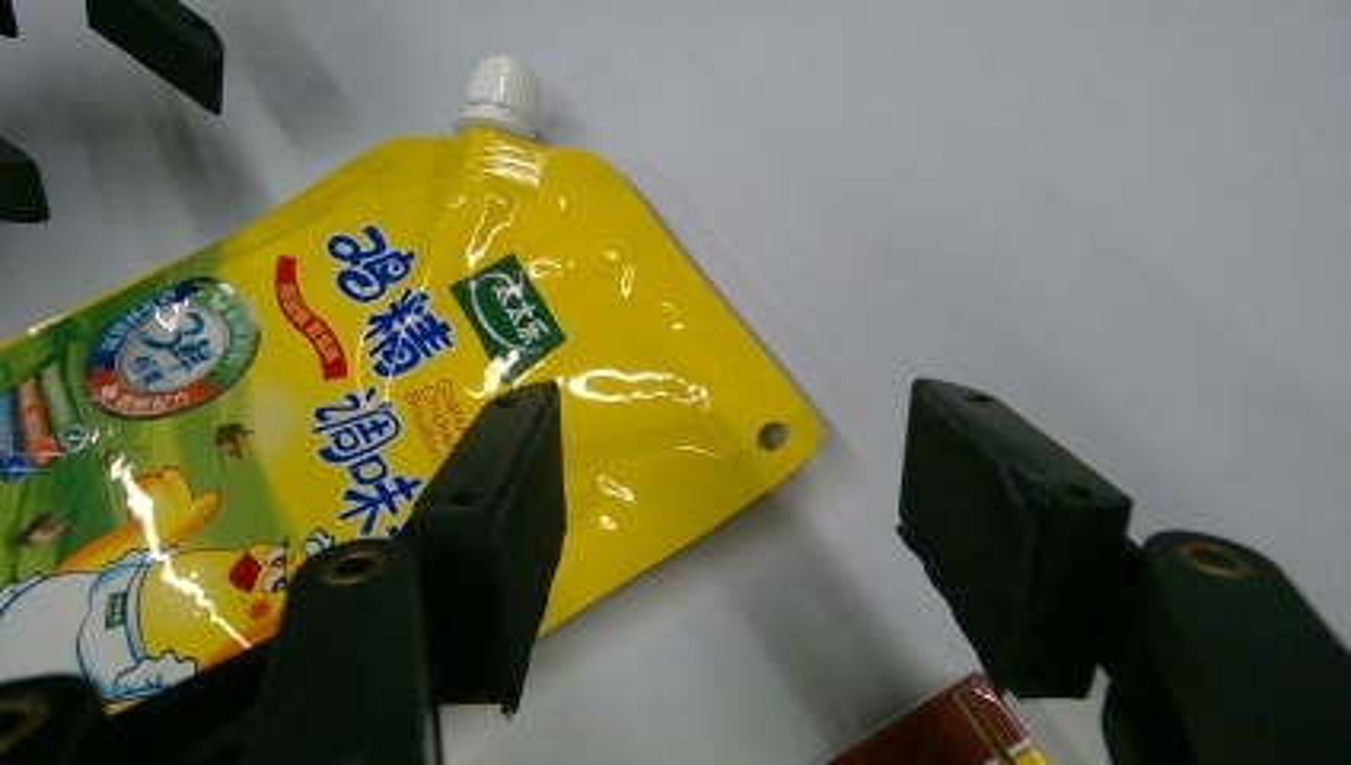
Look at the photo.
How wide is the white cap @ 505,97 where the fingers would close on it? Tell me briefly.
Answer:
0.018 metres or so.
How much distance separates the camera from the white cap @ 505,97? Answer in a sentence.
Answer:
I'd say 0.185 metres.
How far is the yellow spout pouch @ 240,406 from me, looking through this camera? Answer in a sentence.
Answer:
Its depth is about 0.170 metres.
